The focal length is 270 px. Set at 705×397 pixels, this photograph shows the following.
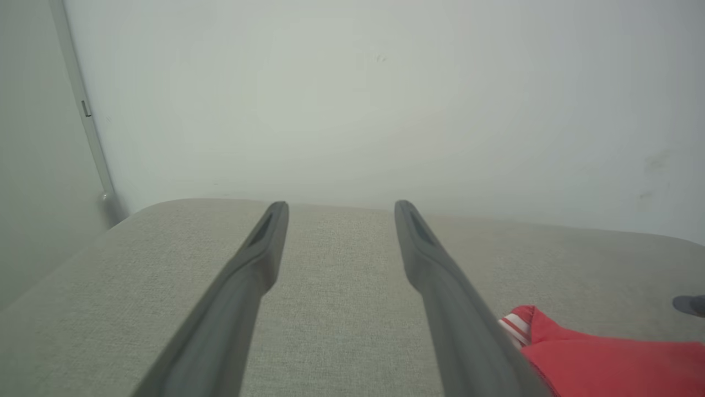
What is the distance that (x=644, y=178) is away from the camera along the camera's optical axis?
0.66 meters

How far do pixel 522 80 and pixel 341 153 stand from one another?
16.51 inches

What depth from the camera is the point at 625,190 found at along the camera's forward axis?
66.9cm

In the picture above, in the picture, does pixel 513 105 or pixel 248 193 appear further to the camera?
pixel 248 193

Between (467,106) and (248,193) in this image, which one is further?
(248,193)

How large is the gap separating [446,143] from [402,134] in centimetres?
10.6

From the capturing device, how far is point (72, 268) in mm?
301

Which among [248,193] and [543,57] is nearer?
[543,57]

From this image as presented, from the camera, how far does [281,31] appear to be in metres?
0.54

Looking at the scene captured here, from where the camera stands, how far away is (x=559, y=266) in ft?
1.19

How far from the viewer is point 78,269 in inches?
11.77

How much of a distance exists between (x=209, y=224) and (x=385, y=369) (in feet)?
1.03

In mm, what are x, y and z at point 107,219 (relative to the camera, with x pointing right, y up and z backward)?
(-648, -90, -686)

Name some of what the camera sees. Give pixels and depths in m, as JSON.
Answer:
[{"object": "cushion", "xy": [341, 254], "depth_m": 0.349}]

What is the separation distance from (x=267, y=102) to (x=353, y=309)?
0.48m

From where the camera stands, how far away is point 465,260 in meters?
0.36

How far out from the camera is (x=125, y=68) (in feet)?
1.85

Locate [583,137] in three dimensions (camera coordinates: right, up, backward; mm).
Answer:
(535, 114, -616)
